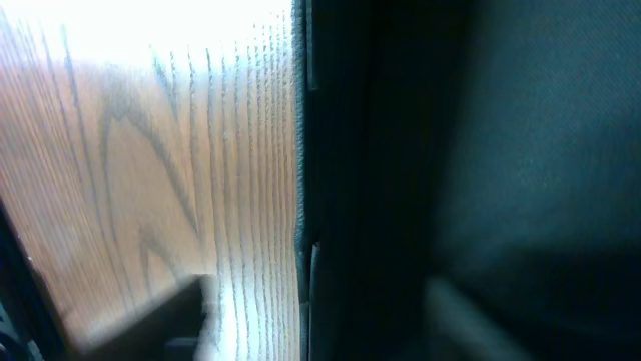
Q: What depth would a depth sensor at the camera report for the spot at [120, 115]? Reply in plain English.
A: I'd say 19.3 cm.
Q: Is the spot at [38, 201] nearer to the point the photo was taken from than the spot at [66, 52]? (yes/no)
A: no
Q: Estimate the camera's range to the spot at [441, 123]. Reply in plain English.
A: The camera is 13.4 cm from the spot at [441, 123].
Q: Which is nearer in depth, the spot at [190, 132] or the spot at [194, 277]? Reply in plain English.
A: It's the spot at [190, 132].
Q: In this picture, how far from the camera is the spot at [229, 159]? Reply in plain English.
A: 18.1 cm from the camera.
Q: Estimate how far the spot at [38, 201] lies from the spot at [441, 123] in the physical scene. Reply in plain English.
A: They're about 30.1 cm apart.
